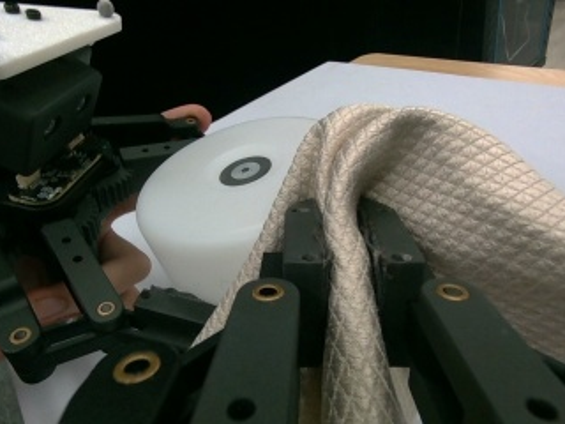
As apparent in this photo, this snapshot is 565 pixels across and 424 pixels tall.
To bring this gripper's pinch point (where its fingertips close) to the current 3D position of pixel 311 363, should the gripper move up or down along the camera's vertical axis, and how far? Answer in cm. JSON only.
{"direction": "down", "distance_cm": 2.4}

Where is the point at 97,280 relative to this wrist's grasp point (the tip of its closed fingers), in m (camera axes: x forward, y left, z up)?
(0.040, 0.086, -0.020)

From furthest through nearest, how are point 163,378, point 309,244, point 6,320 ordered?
point 6,320, point 309,244, point 163,378

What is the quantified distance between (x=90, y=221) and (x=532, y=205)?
166 mm

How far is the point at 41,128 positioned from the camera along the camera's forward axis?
0.472 feet

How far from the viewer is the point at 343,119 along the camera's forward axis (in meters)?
0.098

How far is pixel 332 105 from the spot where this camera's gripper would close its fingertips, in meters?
0.378

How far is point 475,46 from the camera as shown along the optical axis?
128.2 cm

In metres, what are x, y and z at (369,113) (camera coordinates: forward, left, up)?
(0.099, -0.023, 0.026)

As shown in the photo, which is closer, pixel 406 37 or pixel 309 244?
pixel 309 244

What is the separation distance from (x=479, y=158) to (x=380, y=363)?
0.176 ft

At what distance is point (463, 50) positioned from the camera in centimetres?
130.0

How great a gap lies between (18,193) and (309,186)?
13.0 centimetres

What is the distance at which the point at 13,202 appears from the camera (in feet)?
0.526

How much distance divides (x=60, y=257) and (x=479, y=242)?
0.484 ft

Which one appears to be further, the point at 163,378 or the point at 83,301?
the point at 83,301

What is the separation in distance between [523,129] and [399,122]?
0.986ft

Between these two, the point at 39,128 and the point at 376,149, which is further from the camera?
the point at 39,128

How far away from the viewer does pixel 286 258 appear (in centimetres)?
7.7

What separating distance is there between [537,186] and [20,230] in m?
0.189

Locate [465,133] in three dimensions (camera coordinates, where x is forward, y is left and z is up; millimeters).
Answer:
(89, -44, 19)

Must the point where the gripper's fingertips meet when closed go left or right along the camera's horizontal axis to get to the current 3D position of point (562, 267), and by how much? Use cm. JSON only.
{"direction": "right", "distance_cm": 4.7}

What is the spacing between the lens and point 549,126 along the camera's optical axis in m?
0.317

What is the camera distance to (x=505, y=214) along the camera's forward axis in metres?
0.085

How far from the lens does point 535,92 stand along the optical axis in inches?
14.51

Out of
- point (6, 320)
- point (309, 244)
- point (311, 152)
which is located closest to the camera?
point (309, 244)

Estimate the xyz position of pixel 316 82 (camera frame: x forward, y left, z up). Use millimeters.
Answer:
(536, -49, 182)
